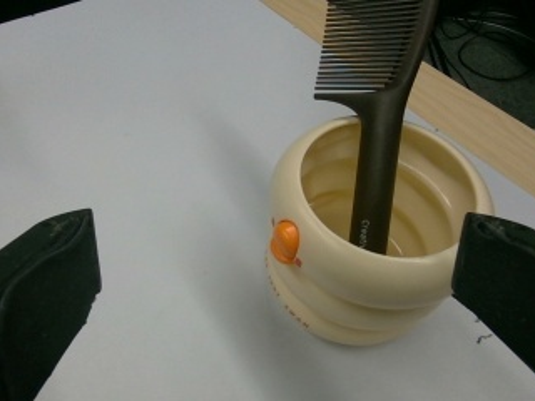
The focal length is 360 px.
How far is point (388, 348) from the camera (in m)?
0.215
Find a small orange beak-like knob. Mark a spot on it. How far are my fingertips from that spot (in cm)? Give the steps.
Where the fingertips would meet: at (272, 227), depth ≈ 11.2 cm
Small orange beak-like knob: at (285, 238), depth ≈ 15.7 cm
Forward = object depth - fingertip depth = 15.7 - 11.2 = 4.5 cm
Right of the fingertips ≈ 0.9 cm
Down from the fingertips ≈ 0.8 cm
Total distance = √(forward² + right² + down²) = √(4.5² + 0.9² + 0.8²) = 4.7 cm
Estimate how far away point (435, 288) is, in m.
0.147
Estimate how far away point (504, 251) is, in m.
0.075
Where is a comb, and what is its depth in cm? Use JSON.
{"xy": [378, 29], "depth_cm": 17.3}
